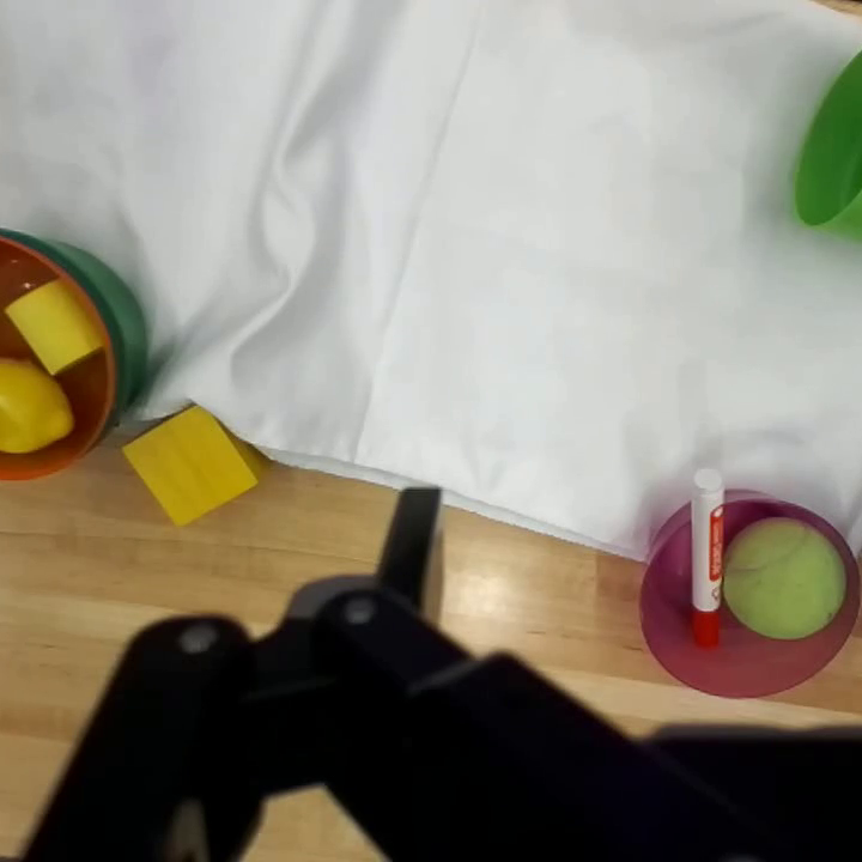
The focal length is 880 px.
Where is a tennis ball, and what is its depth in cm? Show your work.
Pixel: (784, 578)
Edge pixels: (723, 579), (845, 579)
Span in the image = 845 - 723 = 122 px
True span ≈ 6.3 cm
Depth = focal length × true span / span in the image = 880 × 6.3 / 122 = 45.4 cm
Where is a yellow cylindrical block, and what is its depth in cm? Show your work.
Pixel: (56, 326)
Edge pixels: (33, 289), (83, 358)
Span in the image = √((83 - 33)² + (358 - 289)²) = 85 px
True span ≈ 3.8 cm
Depth = focal length × true span / span in the image = 880 × 3.8 / 85 = 39.3 cm
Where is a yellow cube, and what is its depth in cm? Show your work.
Pixel: (192, 466)
Edge pixels: (169, 418), (224, 505)
Span in the image = √((224 - 169)² + (505 - 418)²) = 103 px
True span ≈ 5.3 cm
Depth = focal length × true span / span in the image = 880 × 5.3 / 103 = 45.3 cm
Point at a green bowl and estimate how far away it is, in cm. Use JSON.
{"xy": [126, 329], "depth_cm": 42.7}
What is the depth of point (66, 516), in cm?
51.1
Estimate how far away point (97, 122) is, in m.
0.44
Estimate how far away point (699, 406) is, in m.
0.49
